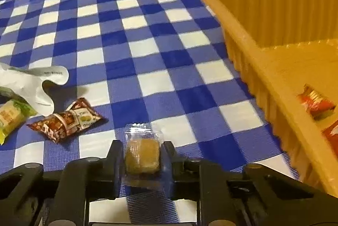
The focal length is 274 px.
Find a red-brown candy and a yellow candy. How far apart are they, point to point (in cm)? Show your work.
Red-brown candy: pixel (66, 124), depth ≈ 19.1 cm
Yellow candy: pixel (6, 120), depth ≈ 20.7 cm
Difference in the image plane ≈ 5.8 cm
Depth difference = 20.7 - 19.1 = 1.6 cm
Distance = √(difference in the image plane² + depth difference²) = √(5.8² + 1.6²) = 6.0 cm
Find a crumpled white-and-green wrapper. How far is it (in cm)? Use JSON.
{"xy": [26, 82], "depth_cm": 21.9}
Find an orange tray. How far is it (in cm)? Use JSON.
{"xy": [252, 63], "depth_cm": 14.9}
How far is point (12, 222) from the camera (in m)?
0.054
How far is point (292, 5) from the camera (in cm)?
24.2
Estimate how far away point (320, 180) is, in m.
0.092
